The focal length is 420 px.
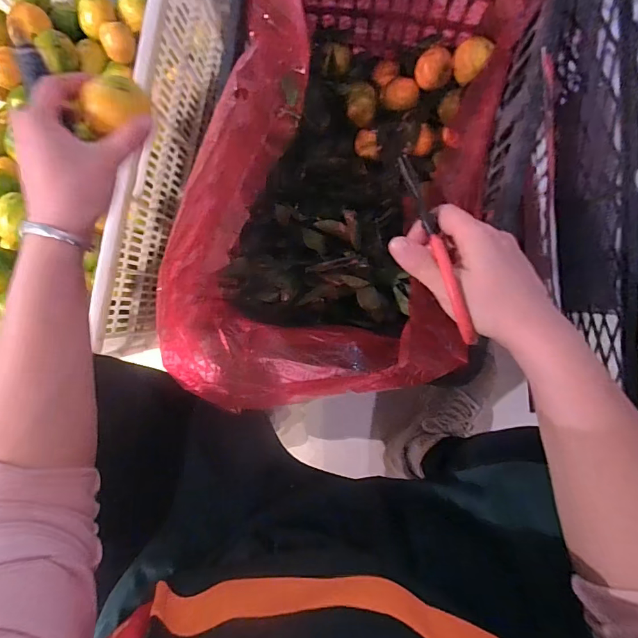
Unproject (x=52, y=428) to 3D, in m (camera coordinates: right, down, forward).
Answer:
(-0.195, 0.080, 0.288)

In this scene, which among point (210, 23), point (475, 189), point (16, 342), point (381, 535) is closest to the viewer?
point (16, 342)

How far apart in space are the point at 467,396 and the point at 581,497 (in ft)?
1.503

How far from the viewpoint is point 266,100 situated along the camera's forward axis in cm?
45.6

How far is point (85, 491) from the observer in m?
0.312

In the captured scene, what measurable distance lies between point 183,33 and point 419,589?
2.363 ft

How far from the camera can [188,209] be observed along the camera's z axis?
433 mm

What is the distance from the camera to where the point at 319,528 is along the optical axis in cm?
41.6

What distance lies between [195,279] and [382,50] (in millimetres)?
504

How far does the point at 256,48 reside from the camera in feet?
1.522

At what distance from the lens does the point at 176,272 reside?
431mm

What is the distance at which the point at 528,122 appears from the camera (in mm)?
506

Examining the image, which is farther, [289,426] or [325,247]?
[289,426]

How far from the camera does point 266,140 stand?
474 millimetres

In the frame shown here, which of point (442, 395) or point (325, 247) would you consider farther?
point (442, 395)

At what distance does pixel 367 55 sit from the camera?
0.705 metres

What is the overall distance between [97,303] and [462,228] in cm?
41.5

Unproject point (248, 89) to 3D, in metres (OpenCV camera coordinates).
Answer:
(-0.075, -0.234, 0.448)

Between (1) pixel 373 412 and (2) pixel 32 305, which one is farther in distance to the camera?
(1) pixel 373 412

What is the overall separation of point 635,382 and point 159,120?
0.631m

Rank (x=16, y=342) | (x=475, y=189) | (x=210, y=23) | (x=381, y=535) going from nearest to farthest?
1. (x=16, y=342)
2. (x=381, y=535)
3. (x=475, y=189)
4. (x=210, y=23)

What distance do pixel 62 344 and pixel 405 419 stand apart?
602 mm

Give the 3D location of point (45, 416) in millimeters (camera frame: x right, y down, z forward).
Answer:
(-198, 71, 285)
